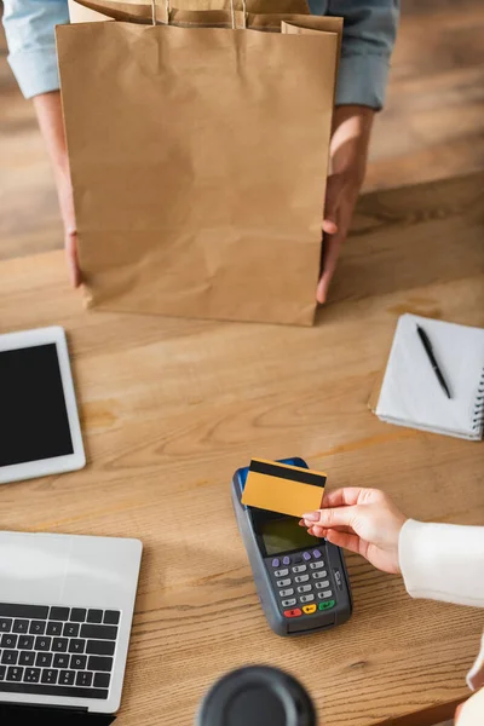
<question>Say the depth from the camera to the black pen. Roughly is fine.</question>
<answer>1.5 metres</answer>
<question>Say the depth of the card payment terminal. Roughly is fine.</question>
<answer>1.3 metres</answer>
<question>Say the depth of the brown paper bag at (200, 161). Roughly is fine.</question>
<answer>1.4 metres</answer>
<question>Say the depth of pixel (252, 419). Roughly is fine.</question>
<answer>1.5 metres</answer>
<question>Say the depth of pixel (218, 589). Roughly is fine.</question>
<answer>1.4 metres</answer>
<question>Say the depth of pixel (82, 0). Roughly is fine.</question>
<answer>1.3 metres</answer>
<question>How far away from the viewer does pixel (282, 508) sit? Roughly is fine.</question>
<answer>1.3 metres</answer>
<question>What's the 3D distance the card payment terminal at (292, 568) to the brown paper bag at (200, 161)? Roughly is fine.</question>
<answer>0.5 metres</answer>
